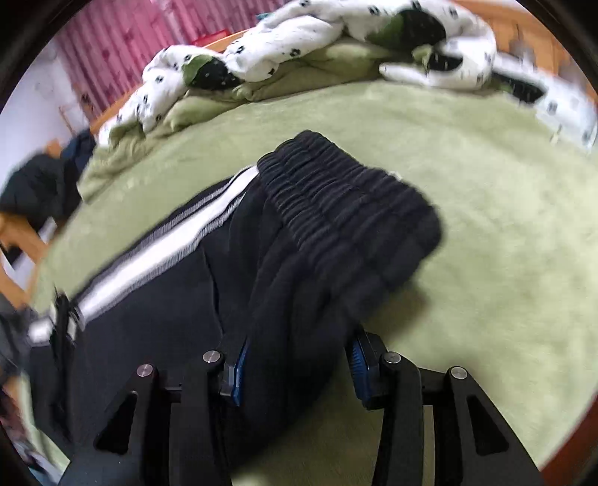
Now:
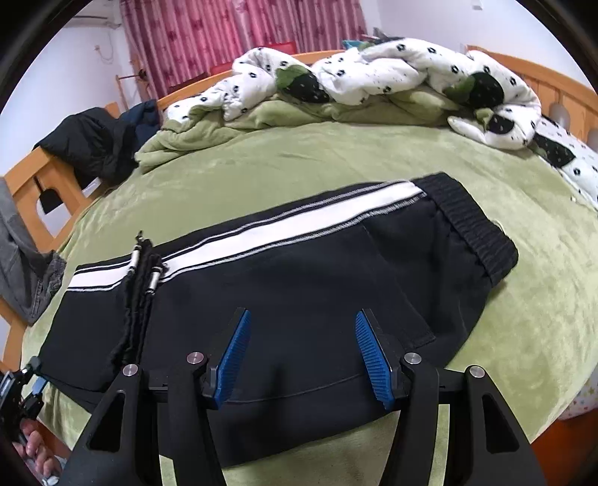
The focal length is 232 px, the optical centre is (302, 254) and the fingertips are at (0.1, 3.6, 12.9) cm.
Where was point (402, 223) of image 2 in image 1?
[233, 232]
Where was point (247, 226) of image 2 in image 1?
[119, 264]
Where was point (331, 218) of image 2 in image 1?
[173, 246]
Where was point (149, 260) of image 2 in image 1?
[65, 313]
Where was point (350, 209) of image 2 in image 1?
[192, 229]
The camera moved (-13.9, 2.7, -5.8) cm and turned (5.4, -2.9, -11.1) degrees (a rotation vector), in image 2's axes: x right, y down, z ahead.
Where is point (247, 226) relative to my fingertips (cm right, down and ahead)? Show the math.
In image 1: (119, 264)
Lens distortion: too large to triangulate
Depth by eye ≈ 27.6 cm
Right of the camera ≈ -6.7 cm
Down from the camera ≈ -3.5 cm
Offset = (right, down, depth) − fingertips = (-6.7, -3.5, 27.6) − (0.1, 3.6, 12.9) = (-6.8, -7.1, 14.7) cm
Would the fingertips close on that exact spot? no
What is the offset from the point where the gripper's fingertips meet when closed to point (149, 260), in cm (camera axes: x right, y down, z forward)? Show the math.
In image 1: (65, 313)
Lens distortion: too large to triangulate
Depth by eye ≈ 25.5 cm
Right of the camera ≈ -20.1 cm
Down from the camera ≈ 0.7 cm
Offset = (right, down, depth) − fingertips = (-20.1, 0.7, 25.5) − (0.1, 3.6, 12.9) = (-20.2, -2.9, 12.6) cm
Would the fingertips close on that exact spot? no
